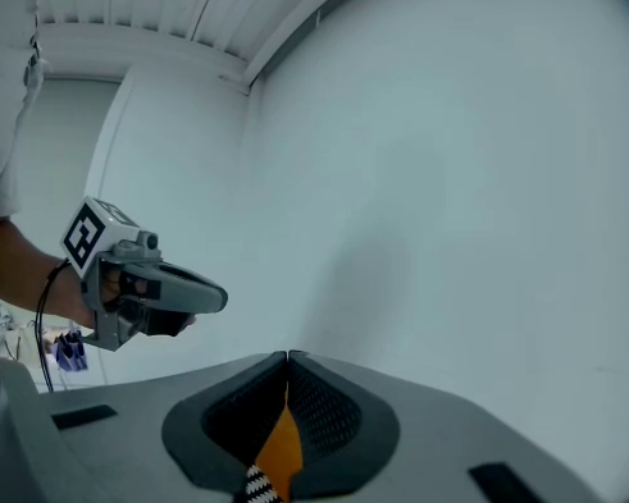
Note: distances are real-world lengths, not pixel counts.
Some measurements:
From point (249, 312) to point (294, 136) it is 106.7 centimetres.
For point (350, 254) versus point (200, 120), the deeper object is point (200, 120).
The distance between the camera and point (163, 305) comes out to 13.8 centimetres.
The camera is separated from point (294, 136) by 96.5 centimetres.
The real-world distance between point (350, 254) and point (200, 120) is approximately 145.5 centimetres.
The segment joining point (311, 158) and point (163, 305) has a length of 87.5 centimetres.
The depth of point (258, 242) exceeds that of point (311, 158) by 24.2 centimetres.
